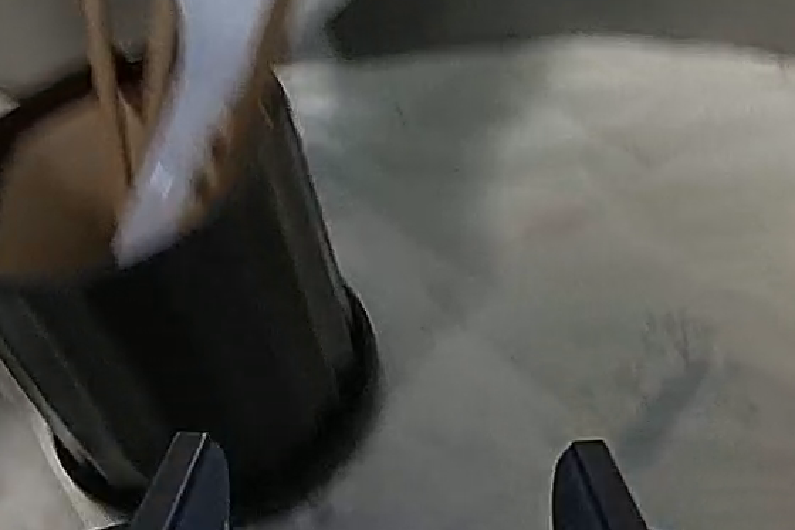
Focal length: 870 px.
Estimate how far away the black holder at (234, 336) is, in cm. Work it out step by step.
Physical size ≈ 9.3 cm
Edges: (1, 358), (329, 236)
Size in the image = sqrt((329 - 1)^2 + (358 - 236)^2) = 350 px
Distance from the camera = focal length * physical size / size in the image = 870 * 9.3 / 350 = 23.1 cm
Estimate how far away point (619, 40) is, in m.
0.31
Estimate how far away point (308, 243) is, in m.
0.23
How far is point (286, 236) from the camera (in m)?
0.22
